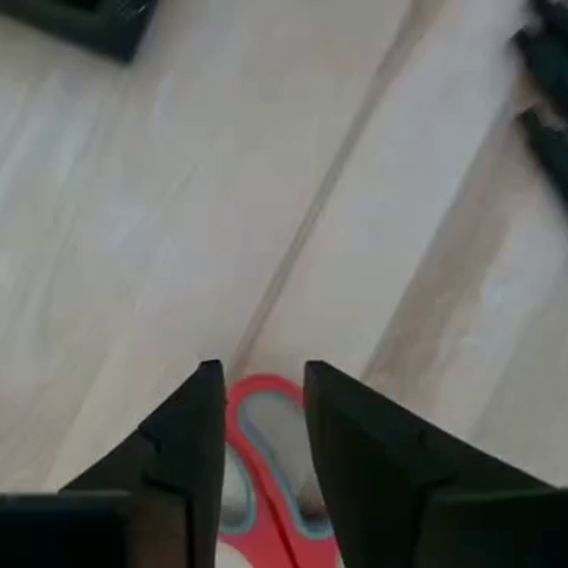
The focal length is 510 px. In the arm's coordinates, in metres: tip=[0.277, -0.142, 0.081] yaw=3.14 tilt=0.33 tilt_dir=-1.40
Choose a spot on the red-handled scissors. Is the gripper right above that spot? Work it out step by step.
Red-handled scissors: pixel (267, 485)
Going straight down, the gripper lands at: (252, 329)
Error right in the image: about 0.006 m
Error up in the image: about -0.062 m
Image right, in the arm's axes = (cos(yaw), sin(yaw)) = (cos(3.14), sin(3.14)) = (-1.000, 0.002)
Image up, in the arm's axes = (-sin(yaw), cos(yaw)) = (-0.002, -1.000)
Move = error right * image right + error up * image up = 0.006 * (-1.000, 0.002) + (-0.062) * (-0.002, -1.000) = (-0.006, 0.062) m
New position = tip + move = (0.277, -0.142) + (-0.006, 0.062) = (0.271, -0.080) m
Distance to move = sqrt((-0.006)^2 + 0.062^2) = 0.062 m
Lined up (within 0.02 m)? 0.062 >= 0.02, so no
